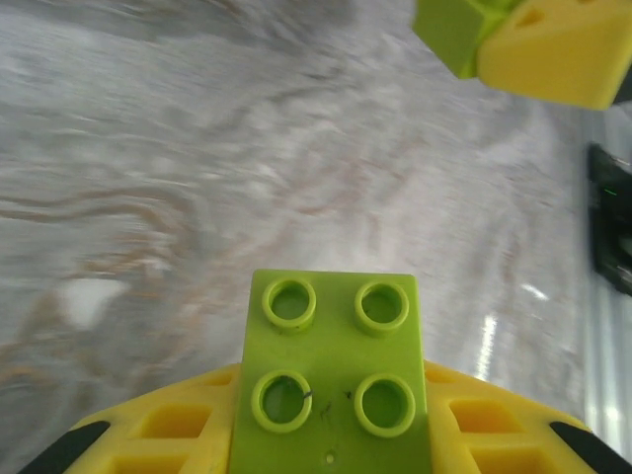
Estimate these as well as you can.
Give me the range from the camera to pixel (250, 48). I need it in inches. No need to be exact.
9 inches
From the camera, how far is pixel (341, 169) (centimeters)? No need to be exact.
24 centimeters
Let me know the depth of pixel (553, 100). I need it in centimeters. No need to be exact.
11 centimeters
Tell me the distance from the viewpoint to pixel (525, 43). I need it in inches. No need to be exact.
4 inches
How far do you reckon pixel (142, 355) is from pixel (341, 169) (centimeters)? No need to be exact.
15 centimeters
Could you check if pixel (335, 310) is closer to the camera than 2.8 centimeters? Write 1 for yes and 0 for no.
0
